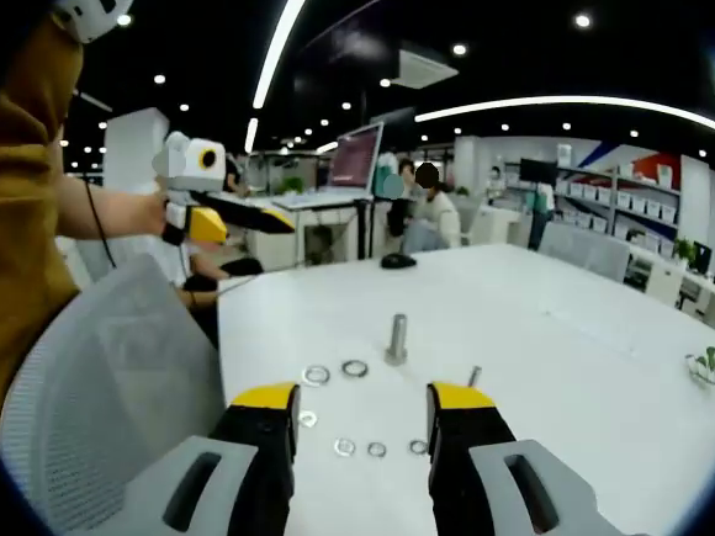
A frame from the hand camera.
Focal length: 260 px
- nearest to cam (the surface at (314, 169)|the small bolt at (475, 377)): The small bolt at (475, 377)
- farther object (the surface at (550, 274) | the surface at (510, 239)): The surface at (510, 239)
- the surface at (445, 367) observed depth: 0.31 m
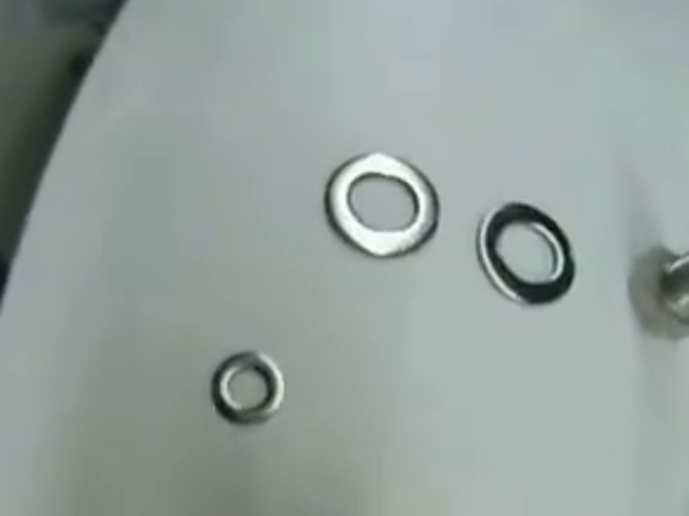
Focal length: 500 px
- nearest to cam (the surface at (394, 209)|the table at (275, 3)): The surface at (394, 209)
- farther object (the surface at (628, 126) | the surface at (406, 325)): The surface at (628, 126)
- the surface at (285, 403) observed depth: 0.13 m
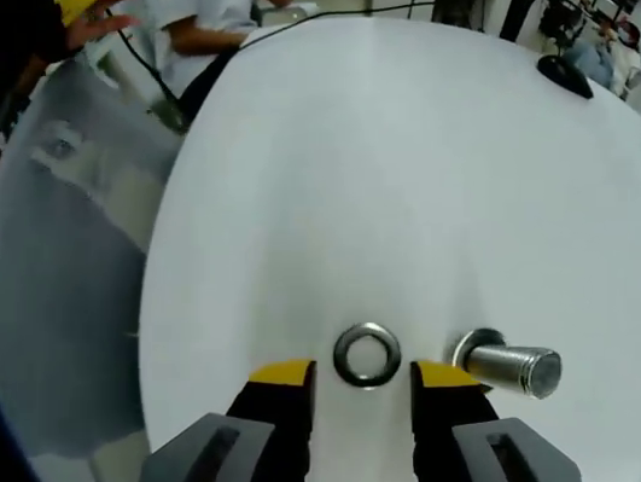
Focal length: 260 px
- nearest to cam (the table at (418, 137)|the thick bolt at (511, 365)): The thick bolt
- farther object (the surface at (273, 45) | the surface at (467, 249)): The surface at (273, 45)
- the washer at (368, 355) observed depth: 0.12 m
